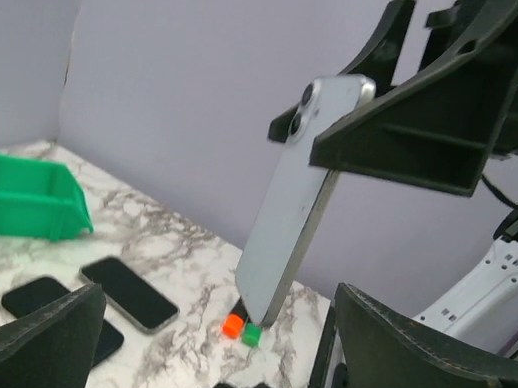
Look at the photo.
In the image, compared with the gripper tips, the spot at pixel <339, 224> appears higher.
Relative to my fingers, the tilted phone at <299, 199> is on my right.
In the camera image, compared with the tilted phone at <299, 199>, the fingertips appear lower.
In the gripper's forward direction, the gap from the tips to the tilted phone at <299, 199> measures 0.078 m.
